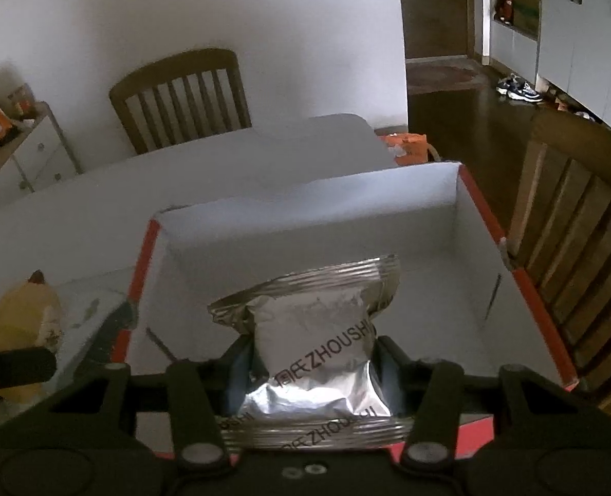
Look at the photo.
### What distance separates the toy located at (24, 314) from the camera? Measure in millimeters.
Around 160 mm.

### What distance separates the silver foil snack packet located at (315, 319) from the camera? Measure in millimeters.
Around 135 mm.

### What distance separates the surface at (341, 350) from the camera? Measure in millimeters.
Around 128 mm.

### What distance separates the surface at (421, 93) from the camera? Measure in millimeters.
Around 2290 mm.

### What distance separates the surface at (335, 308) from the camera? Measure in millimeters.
Around 137 mm.

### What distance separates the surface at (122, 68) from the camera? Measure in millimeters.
Around 1083 mm.

